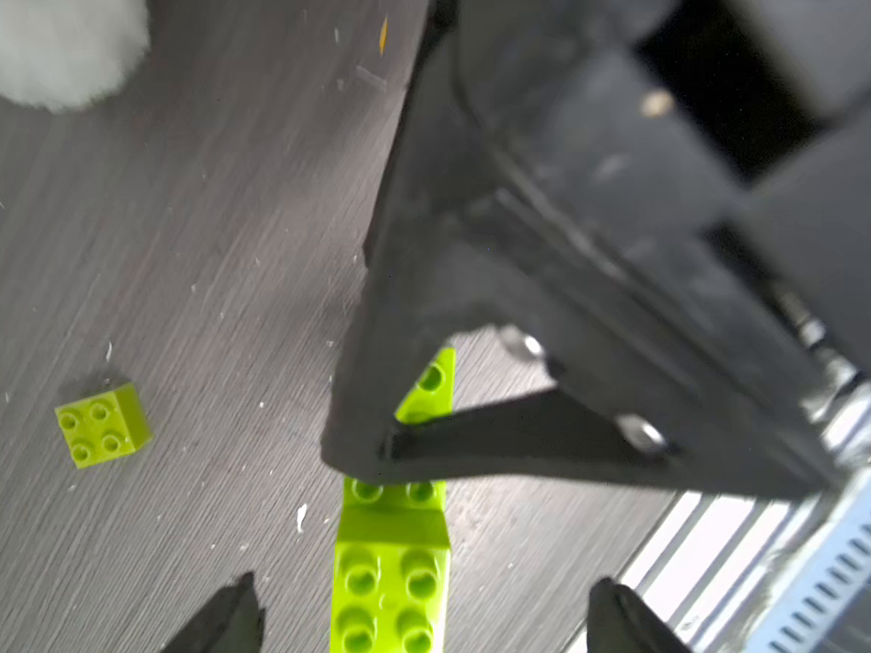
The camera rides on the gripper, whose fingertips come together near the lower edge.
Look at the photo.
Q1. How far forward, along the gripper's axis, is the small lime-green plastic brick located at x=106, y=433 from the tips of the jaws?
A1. Approx. 14 centimetres.

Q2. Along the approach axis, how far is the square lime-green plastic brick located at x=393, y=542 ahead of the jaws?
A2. Approx. 3 centimetres.

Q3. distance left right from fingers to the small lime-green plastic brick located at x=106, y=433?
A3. 16 centimetres left.

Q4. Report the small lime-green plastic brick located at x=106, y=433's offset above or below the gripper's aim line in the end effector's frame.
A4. 6 centimetres down.

